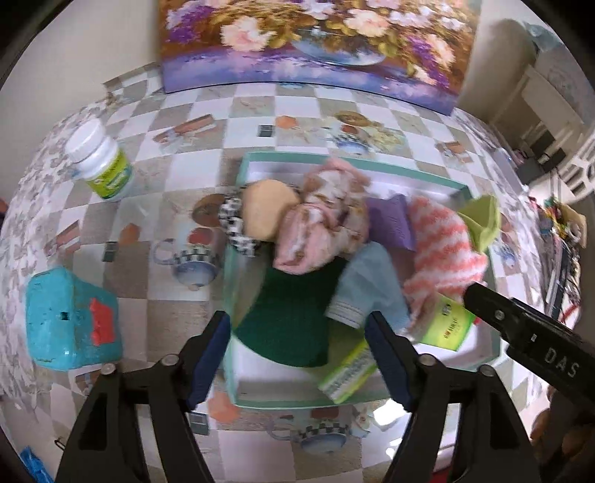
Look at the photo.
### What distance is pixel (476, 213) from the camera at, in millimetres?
Approx. 181 millimetres

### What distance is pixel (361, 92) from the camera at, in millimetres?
Approx. 327 millimetres

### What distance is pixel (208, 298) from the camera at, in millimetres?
Approx. 193 millimetres

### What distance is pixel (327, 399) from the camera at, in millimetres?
Approx. 159 millimetres

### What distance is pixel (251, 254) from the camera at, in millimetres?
Approx. 176 millimetres

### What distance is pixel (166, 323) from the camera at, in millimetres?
Approx. 180 millimetres

